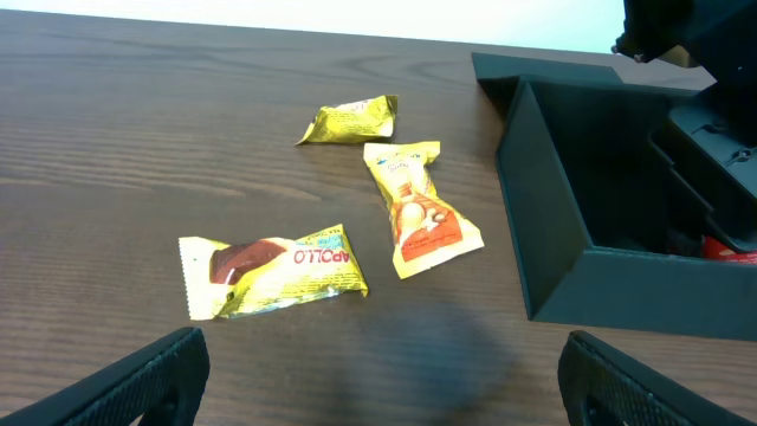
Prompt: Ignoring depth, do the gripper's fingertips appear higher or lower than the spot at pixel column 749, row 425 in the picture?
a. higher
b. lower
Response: a

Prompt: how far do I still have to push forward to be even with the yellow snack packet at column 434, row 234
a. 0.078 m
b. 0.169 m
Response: b

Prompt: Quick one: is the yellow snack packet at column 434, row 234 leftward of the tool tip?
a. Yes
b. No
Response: b

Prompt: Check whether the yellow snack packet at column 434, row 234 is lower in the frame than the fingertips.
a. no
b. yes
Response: a

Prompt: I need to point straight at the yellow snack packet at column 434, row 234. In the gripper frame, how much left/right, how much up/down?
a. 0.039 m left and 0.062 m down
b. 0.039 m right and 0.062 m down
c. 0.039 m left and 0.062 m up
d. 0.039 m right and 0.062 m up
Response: b

